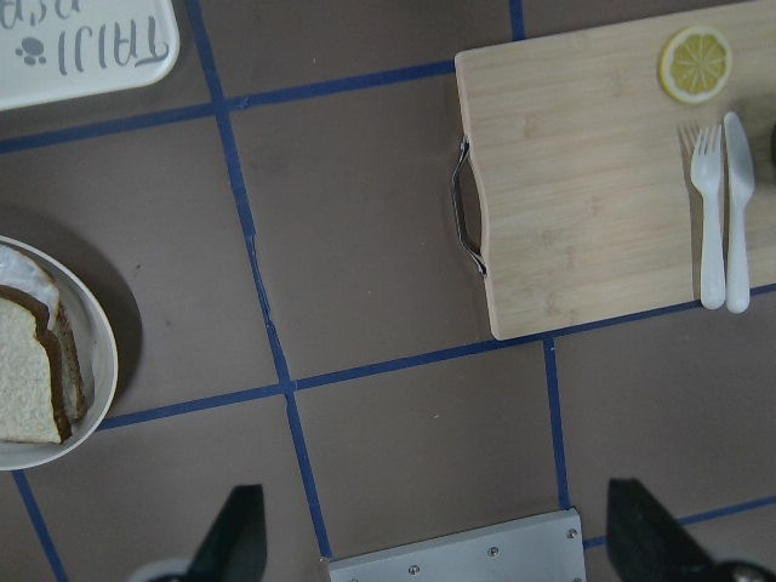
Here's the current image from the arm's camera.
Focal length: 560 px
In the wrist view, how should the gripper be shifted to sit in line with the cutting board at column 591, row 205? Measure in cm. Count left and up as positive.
[-15.2, 9.4]
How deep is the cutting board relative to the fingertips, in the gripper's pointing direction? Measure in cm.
31.8
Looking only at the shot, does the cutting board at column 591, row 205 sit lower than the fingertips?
no
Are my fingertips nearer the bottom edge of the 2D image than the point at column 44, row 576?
no
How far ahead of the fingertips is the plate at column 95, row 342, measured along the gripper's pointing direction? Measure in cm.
30.2
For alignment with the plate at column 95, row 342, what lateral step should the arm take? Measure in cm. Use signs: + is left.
25.5
